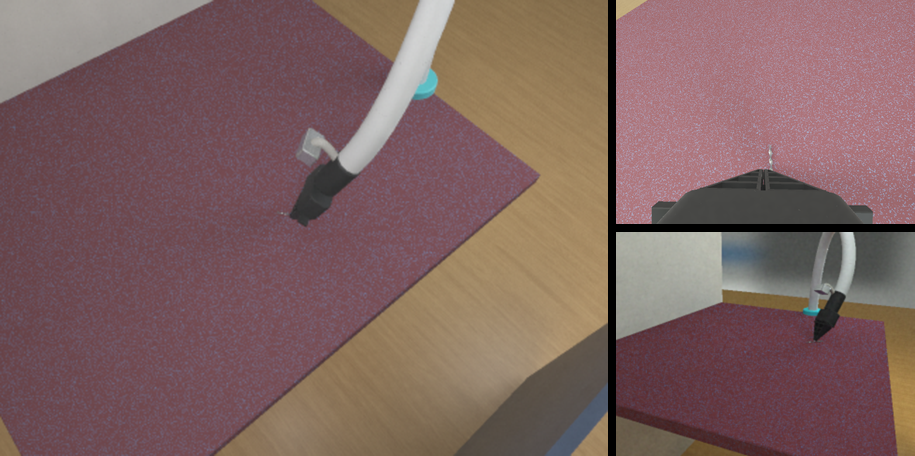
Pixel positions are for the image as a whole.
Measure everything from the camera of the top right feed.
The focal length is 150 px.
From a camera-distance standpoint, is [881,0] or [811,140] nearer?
[811,140]

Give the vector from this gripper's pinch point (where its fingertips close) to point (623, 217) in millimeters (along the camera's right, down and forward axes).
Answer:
(-144, 50, 10)

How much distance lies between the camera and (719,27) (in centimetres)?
29.0

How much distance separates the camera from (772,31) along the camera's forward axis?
10.12 inches

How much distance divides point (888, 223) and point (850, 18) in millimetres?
273

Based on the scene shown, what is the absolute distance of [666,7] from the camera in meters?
0.368

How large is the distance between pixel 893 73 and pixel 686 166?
0.884 feet

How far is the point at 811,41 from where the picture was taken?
9.07 inches

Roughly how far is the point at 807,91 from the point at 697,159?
0.154 metres

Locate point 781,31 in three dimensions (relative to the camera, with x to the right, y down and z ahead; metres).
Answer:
(0.027, -0.138, 0.254)

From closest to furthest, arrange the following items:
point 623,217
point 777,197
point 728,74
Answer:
point 777,197 < point 623,217 < point 728,74

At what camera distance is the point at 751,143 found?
0.550 feet

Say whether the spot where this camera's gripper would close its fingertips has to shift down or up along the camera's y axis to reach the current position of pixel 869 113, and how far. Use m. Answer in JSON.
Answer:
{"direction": "up", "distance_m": 0.057}

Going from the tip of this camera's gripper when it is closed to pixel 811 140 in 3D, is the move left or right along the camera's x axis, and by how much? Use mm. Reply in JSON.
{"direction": "right", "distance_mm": 52}

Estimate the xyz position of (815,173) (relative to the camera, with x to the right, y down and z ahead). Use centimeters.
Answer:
(4.8, 5.9, 14.4)

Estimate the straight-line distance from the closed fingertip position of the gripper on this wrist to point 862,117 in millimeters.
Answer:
122

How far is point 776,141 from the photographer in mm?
164

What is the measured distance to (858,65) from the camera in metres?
0.195

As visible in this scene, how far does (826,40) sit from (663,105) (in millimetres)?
263

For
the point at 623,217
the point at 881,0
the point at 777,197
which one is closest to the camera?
the point at 777,197

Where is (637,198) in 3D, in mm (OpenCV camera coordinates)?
(-137, 93, 159)

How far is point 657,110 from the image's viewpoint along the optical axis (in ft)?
0.704

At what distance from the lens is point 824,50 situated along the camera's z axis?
21.7 cm

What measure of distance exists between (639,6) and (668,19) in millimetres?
151

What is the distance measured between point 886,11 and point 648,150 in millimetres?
399

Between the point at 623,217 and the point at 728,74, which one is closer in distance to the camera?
the point at 623,217
